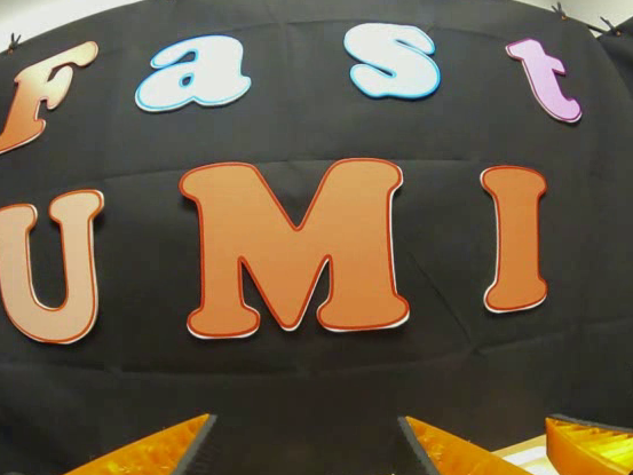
The surface at x=385, y=7 and the surface at x=580, y=234: distance? Tell me briefly.
About 23 inches.
The surface at x=515, y=282 and the surface at x=576, y=174: distance? Tell me briefly.
About 10 inches.
The surface at x=298, y=96 and the surface at x=412, y=152: distance? Tell me briefly.
About 8 inches.
What's the camera depth reading for the surface at x=412, y=152? Tell me briefly.
Approximately 21 inches.
